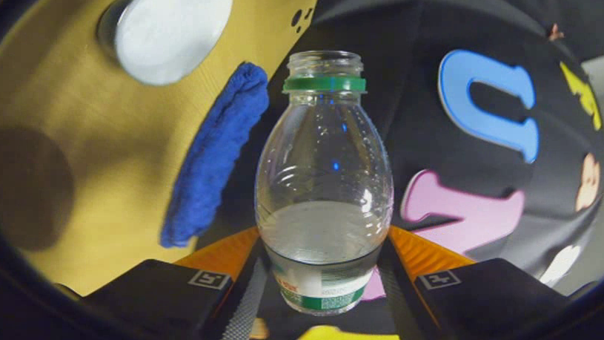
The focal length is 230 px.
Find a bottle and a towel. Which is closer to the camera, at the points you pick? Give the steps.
Bottle: at (324, 177), depth ≈ 9.2 cm
Towel: at (242, 101), depth ≈ 32.5 cm
Compare the depths: 9.2 < 32.5
Answer: bottle
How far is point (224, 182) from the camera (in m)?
0.415
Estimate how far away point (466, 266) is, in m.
0.073
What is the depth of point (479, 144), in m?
0.424
